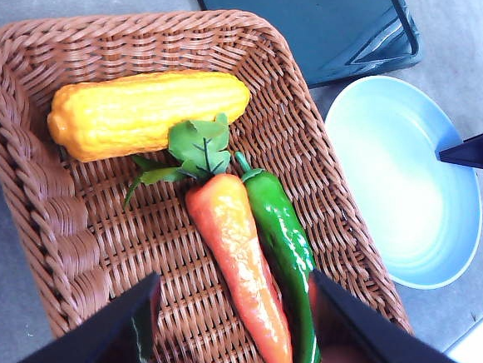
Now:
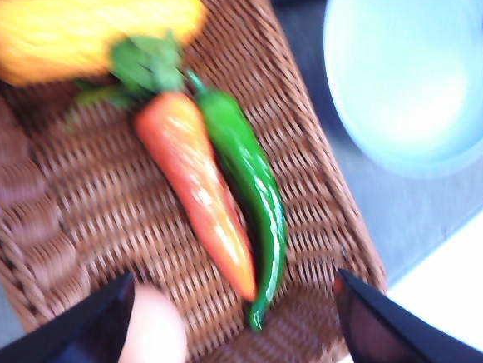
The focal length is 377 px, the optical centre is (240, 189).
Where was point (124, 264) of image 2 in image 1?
[166, 340]
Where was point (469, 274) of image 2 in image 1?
out of view
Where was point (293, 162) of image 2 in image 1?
[331, 241]
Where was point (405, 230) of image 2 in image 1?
[437, 313]
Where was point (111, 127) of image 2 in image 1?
[165, 202]
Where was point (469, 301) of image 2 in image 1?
out of view
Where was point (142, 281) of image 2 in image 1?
[182, 359]
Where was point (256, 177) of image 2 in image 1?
[297, 255]
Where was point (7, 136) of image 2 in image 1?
[73, 209]
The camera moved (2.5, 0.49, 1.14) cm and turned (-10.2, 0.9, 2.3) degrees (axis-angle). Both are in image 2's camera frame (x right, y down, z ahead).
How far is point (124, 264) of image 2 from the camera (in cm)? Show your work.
Match in image 1: (166, 340)
Lens distortion: small
With the camera's turn undone = (166, 340) rotated by (10.2, -0.9, -2.3) degrees = (168, 270)
Shift in x = 168 − 124 = 44 px
Pixels from centre = 168 − 240 = -72 px
Depth = (focal length × move right − pixels from centre × move ahead) / shift = (377 × 2.5 − (-72) × 1.14) / 44 = (942.5 − (-82.08)) / 44 = 1024.58 / 44 = 23.3 cm
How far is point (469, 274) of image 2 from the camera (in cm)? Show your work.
Match in image 1: out of view, so can't triangulate
Depth ≈ 39.3 cm
